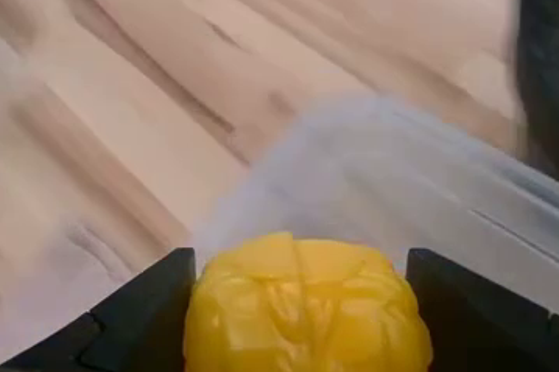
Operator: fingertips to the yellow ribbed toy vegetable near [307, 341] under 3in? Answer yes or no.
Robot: Yes.
